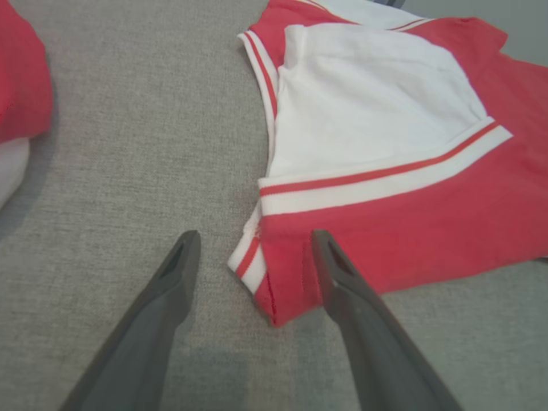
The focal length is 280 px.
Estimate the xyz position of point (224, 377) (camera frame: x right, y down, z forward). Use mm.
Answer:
(-18, 62, 97)

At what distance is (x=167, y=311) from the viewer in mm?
74

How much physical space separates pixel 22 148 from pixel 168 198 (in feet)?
0.186

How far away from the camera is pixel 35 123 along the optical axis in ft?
0.342

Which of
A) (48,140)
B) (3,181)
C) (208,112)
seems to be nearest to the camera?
(3,181)

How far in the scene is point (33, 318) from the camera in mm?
89

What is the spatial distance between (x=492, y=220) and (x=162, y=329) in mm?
165

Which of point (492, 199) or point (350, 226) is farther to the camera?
point (492, 199)

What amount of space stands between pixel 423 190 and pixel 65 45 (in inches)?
7.97

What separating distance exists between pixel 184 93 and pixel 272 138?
54 mm

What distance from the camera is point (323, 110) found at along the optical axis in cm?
15.0

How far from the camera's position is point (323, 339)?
0.367 feet

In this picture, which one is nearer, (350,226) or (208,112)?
(350,226)

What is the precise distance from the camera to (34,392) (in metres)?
0.081

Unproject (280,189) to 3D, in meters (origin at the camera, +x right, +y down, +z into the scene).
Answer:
(0.003, -0.007, 0.120)

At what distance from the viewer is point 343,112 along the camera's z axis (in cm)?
15.1

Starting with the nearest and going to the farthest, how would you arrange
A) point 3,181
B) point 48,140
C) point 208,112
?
point 3,181 → point 48,140 → point 208,112

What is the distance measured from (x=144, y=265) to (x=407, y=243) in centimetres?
11.5

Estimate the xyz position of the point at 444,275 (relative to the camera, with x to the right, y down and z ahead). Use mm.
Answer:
(80, 33, 131)

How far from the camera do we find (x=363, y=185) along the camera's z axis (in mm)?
129

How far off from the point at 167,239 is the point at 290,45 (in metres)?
0.132

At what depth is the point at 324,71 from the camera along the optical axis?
15.8 centimetres

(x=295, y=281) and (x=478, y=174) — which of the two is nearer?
(x=295, y=281)
